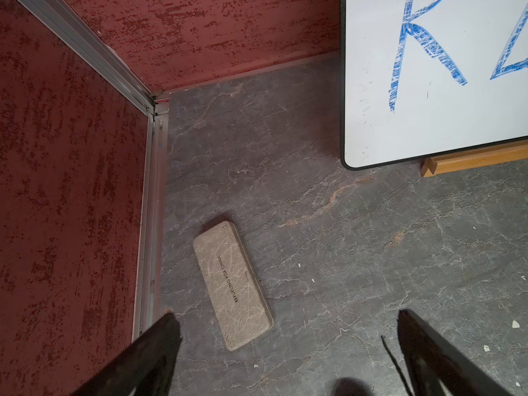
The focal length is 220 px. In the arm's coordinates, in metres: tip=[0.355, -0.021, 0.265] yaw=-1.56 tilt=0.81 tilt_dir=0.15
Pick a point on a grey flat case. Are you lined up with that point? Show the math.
Grey flat case: pixel (232, 284)
Going straight down, the gripper lands at: (312, 290)
Offset right in the image ~ -0.111 m
Offset up in the image ~ 0.009 m
Image right, in the arm's axes = (cos(yaw), sin(yaw)) = (cos(-1.56), sin(-1.56)) = (0.011, -1.000)
Image up, in the arm's axes = (-sin(yaw), cos(yaw)) = (1.000, 0.011)
Move = offset right * image right + offset up * image up = -0.111 * (0.011, -1.000) + 0.009 * (1.000, 0.011) = (0.008, 0.111) m
Target = tip + move = (0.355, -0.021) + (0.008, 0.111) = (0.363, 0.090) m
Distance to move = sqrt(0.008**2 + 0.111**2) = 0.111 m
Lined up (within 0.02 m)? 0.111 >= 0.02, so no
